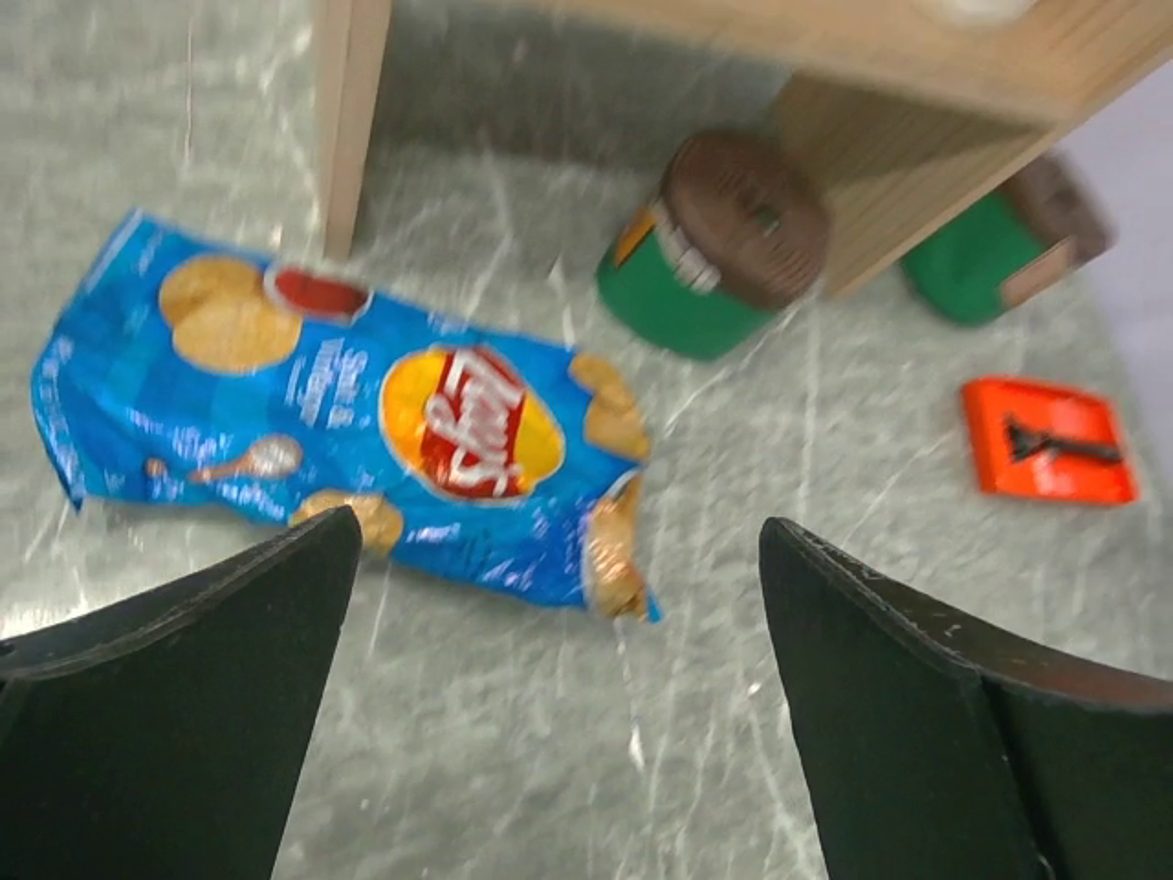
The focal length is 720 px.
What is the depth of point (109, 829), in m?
0.07
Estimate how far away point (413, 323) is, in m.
0.40
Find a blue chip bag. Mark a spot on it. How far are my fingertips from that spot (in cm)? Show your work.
Where the fingertips would meet: pixel (555, 530), depth ≈ 14.9 cm
Blue chip bag: pixel (209, 374), depth ≈ 33.8 cm
Forward = object depth - fingertip depth = 33.8 - 14.9 = 18.9 cm
Right of the fingertips ≈ -17.1 cm
Down from the fingertips ≈ -5.1 cm
Total distance = √(forward² + right² + down²) = √(18.9² + (-17.1)² + (-5.1)²) = 26.0 cm
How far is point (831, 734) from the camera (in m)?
0.11
